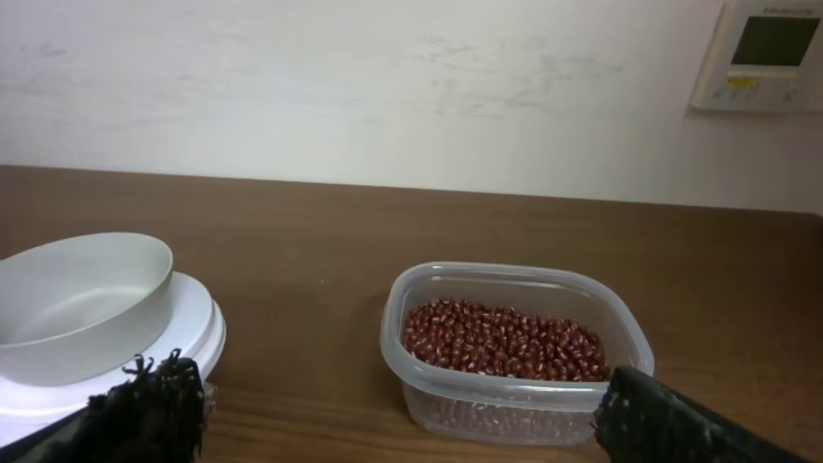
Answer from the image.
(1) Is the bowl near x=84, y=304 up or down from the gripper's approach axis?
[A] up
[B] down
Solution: B
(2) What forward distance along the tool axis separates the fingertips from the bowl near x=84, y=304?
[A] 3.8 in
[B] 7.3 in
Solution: B
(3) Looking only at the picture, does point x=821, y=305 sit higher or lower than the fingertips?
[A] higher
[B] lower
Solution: A
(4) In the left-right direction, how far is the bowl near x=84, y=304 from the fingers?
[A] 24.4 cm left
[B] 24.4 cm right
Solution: A
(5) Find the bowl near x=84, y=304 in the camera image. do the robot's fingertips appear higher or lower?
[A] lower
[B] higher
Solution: A
